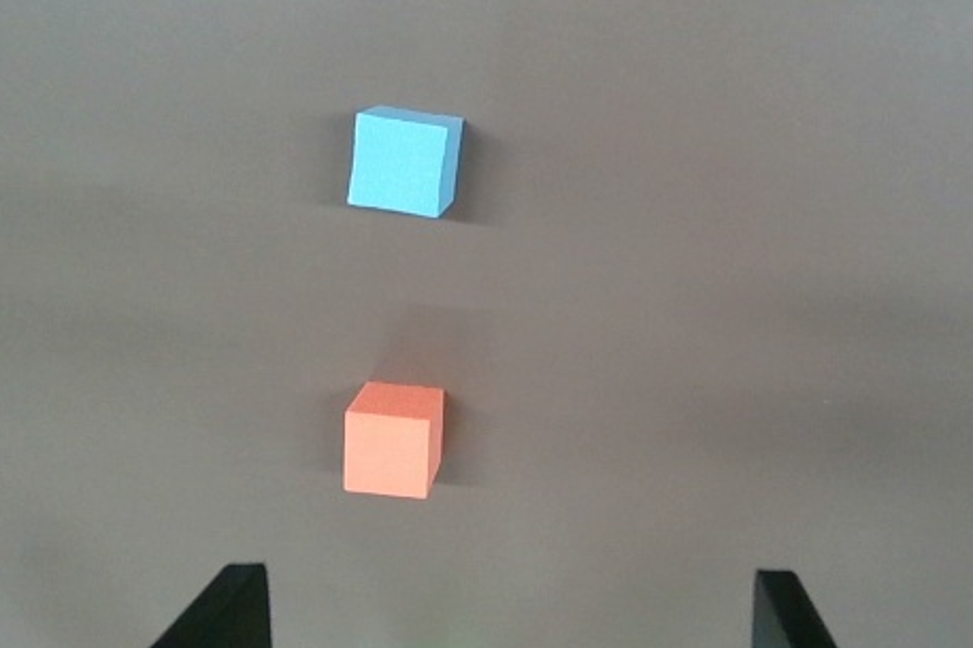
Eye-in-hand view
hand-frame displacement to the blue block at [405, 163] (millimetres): 93 left, 96 up, 374 forward
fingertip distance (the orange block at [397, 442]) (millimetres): 438
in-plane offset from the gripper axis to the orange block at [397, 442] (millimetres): 111 left, 98 down
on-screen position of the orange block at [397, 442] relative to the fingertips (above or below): above
